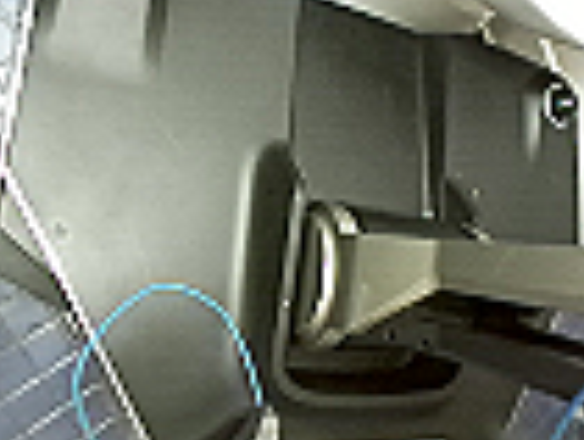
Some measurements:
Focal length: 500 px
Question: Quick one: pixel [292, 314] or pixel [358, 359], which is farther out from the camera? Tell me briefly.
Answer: Of pixel [358, 359] and pixel [292, 314], the one farther from the camera is pixel [358, 359].

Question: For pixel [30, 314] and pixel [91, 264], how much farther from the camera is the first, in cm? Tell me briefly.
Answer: How much farther pixel [30, 314] is than pixel [91, 264] from the camera: 26.7 cm.

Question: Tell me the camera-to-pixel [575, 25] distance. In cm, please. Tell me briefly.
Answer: The z-distance from the camera to pixel [575, 25] is 47.9 cm.

